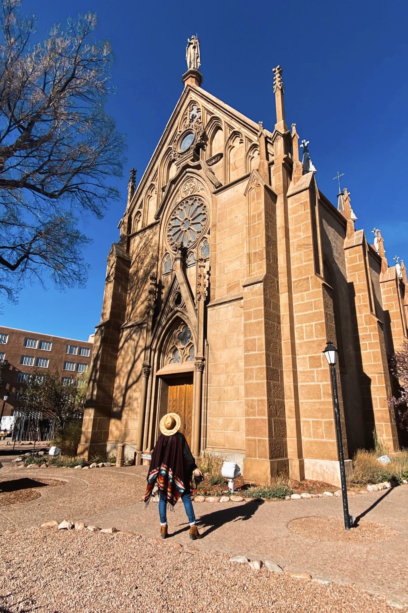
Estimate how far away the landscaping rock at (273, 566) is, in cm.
380.9
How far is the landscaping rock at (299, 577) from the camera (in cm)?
361.5
